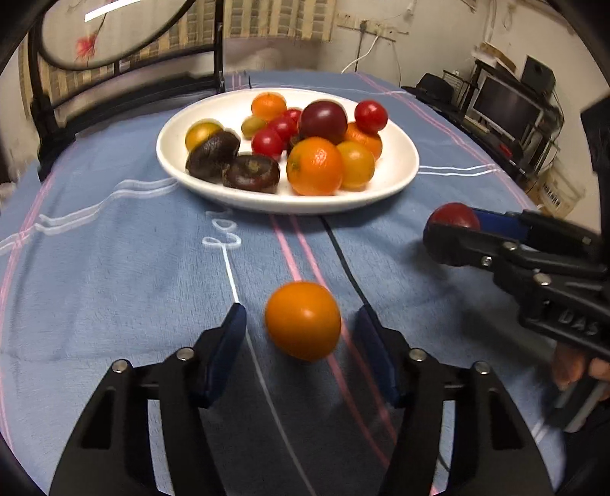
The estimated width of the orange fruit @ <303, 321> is 3.4 centimeters.
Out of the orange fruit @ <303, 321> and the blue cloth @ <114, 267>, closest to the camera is the orange fruit.
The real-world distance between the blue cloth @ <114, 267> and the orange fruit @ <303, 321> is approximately 13.3 centimeters.
